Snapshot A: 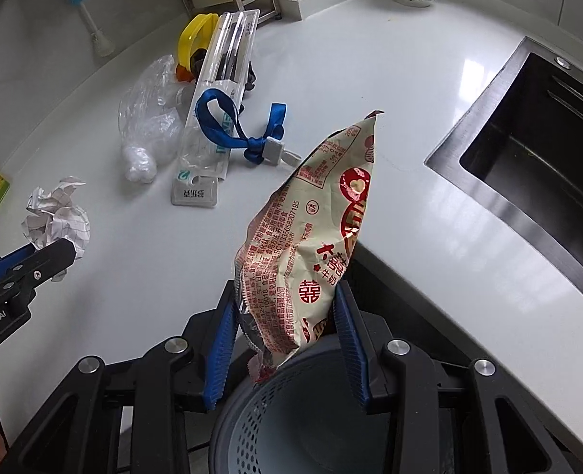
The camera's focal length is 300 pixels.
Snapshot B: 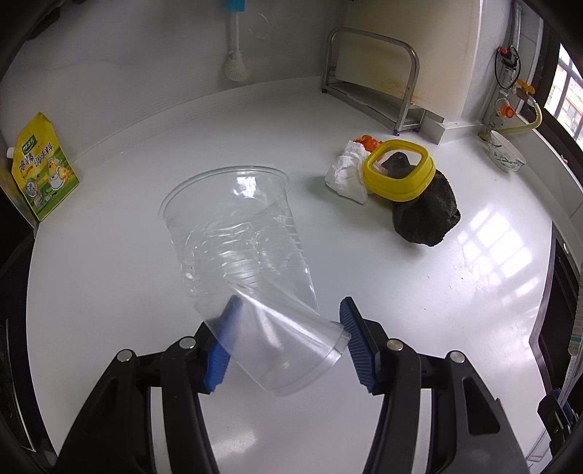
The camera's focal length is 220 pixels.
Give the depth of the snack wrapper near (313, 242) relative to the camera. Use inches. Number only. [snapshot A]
5
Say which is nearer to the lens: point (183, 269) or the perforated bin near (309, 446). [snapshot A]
point (183, 269)
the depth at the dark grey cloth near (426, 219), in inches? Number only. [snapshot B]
7
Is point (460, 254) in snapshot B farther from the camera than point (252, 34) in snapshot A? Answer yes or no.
no
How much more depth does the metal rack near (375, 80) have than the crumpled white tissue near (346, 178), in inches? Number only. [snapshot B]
3
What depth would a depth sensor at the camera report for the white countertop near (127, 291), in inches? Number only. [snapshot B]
6
